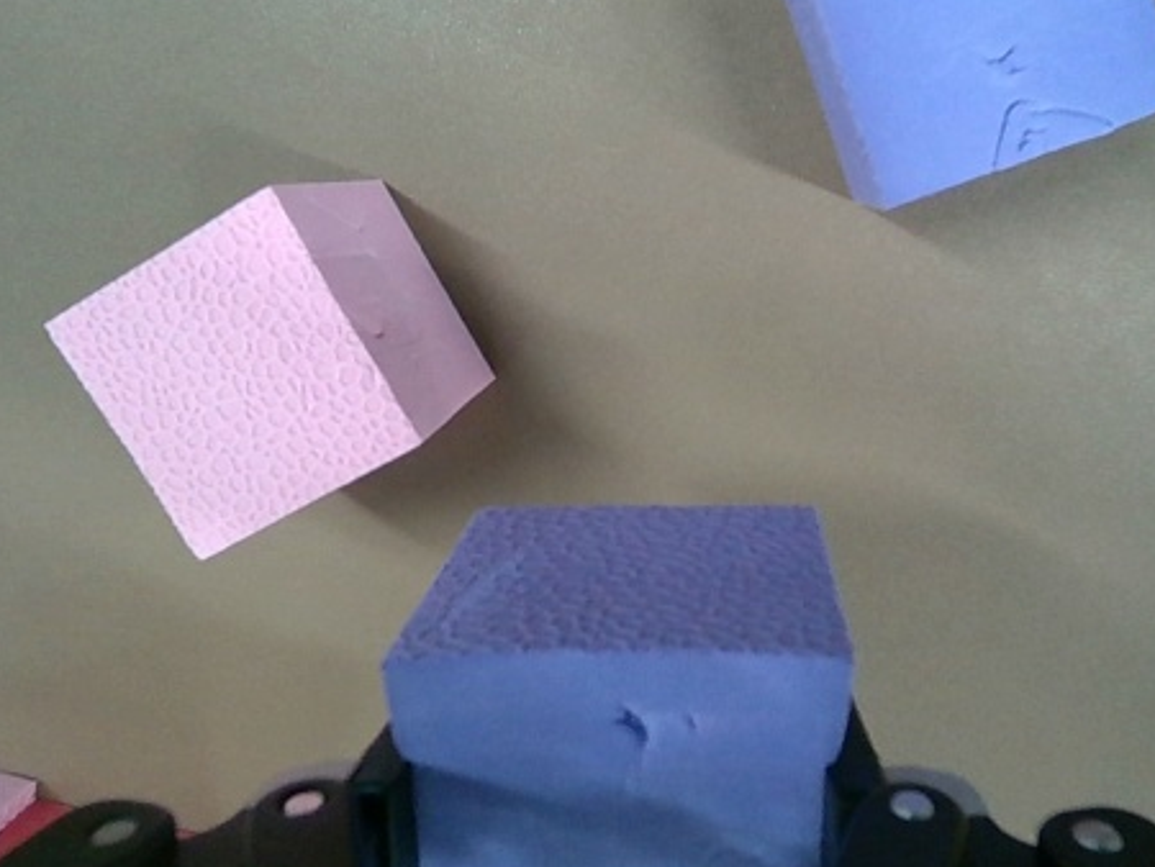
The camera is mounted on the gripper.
How far does the camera sit from the pink cube? Answer in a sentence.
Answer:
That's 8.1 inches.
How wide does the hand have to open to take the pink cube? Tell me briefly.
Answer:
Maybe 3.2 inches.
Give an estimate of the distance between the pink cube near [265, 365] and the purple block near [619, 724]. Answer in a sentence.
Answer:
It's about 4.9 inches.
Tell me how far into the scene the purple block sits, measured from the camera. Answer in a sentence.
Answer:
It's about 4.8 inches away.
